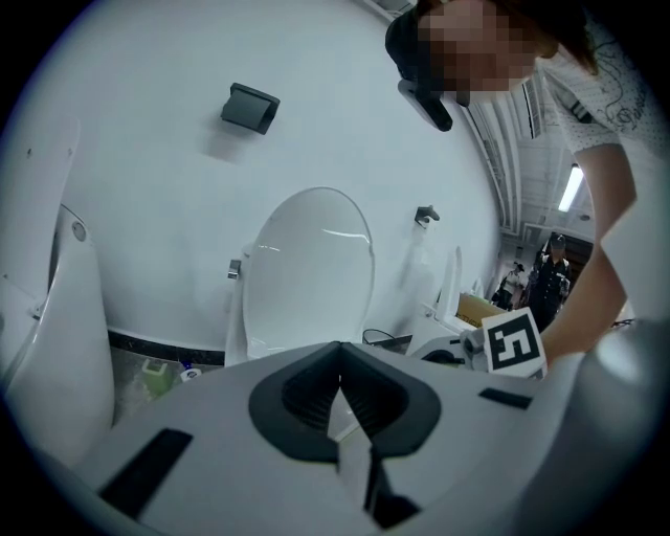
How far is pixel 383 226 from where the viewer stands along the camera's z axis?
2.772 feet

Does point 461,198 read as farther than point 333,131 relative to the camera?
Yes

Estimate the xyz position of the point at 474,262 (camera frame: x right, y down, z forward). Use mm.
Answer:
(2156, -81, 2004)

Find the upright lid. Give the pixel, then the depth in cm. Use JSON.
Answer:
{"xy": [312, 267], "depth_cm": 37.9}

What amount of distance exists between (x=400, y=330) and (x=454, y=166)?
5.157 ft

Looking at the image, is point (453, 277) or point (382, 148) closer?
point (382, 148)

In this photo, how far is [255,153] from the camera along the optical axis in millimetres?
456

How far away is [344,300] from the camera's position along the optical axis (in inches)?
17.27

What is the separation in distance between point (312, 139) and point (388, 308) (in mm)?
1084

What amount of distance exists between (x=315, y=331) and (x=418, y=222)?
0.969 m

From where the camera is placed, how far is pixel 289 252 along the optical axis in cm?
34.3

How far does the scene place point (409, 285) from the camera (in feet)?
3.740

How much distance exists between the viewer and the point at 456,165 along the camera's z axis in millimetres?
1116

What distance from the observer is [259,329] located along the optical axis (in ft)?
1.032

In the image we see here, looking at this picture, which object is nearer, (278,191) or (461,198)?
(278,191)

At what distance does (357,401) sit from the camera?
8.2 cm

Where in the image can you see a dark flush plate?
[249,108]

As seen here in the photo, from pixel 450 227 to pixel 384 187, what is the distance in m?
0.948

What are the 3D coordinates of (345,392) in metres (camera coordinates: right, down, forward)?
(0.007, 0.087, 0.094)
